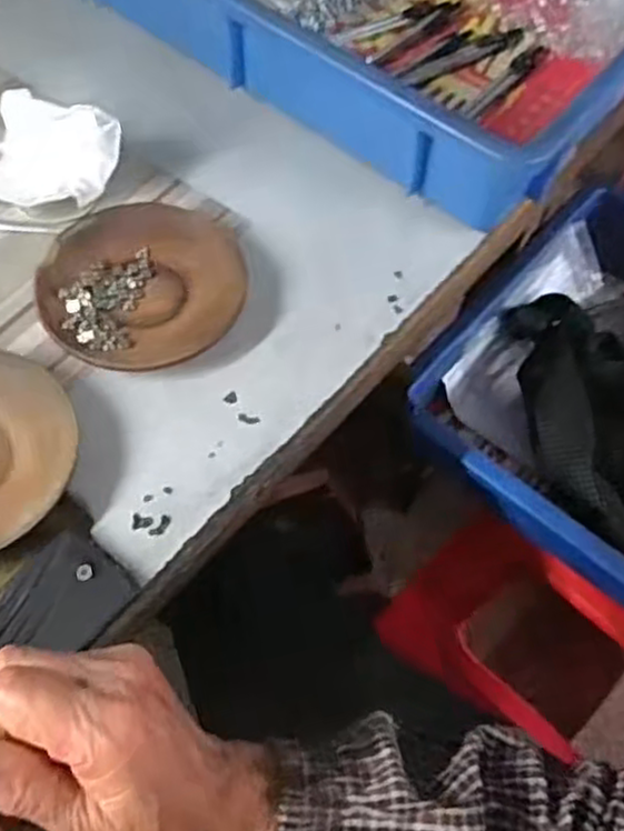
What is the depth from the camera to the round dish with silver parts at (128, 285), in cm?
45.6
